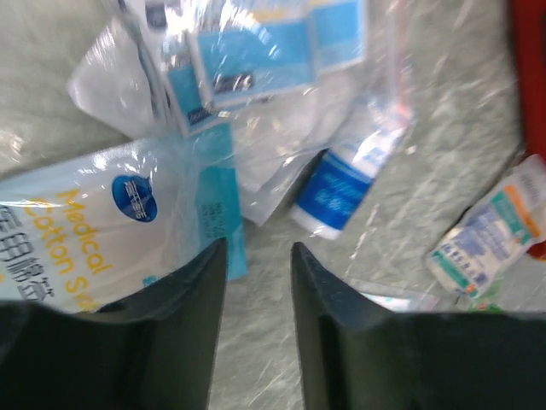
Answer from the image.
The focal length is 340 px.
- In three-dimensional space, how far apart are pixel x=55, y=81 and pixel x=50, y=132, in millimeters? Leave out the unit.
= 20
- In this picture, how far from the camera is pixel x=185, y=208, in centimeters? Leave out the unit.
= 15.6
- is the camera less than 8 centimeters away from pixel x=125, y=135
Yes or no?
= no
